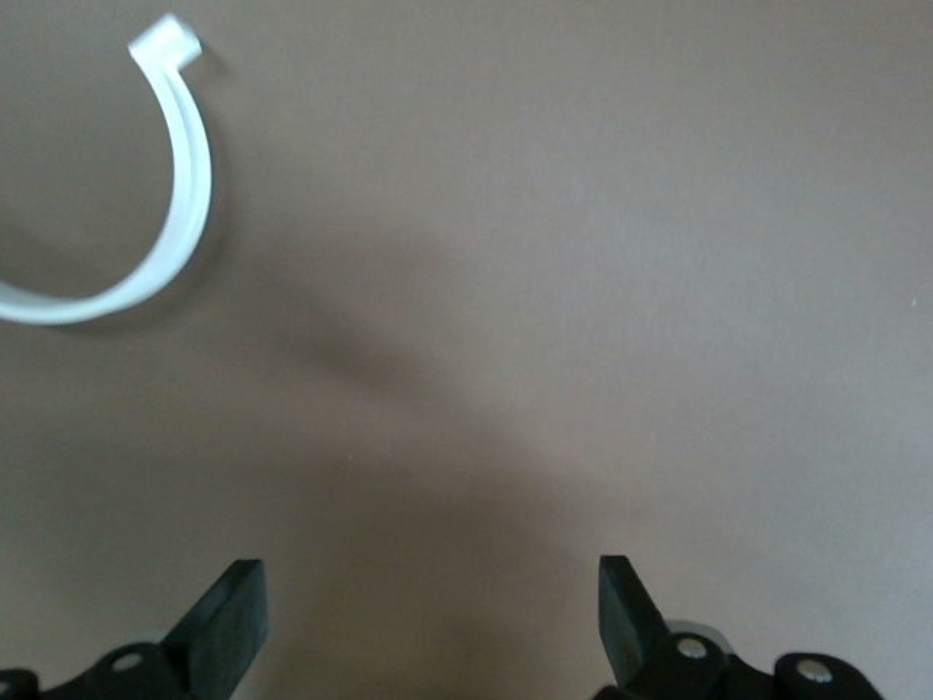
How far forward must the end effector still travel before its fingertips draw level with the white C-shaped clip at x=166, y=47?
113mm
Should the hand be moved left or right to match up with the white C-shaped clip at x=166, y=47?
left
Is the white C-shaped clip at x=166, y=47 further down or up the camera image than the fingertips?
up
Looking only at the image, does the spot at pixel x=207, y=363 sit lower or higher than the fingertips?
higher
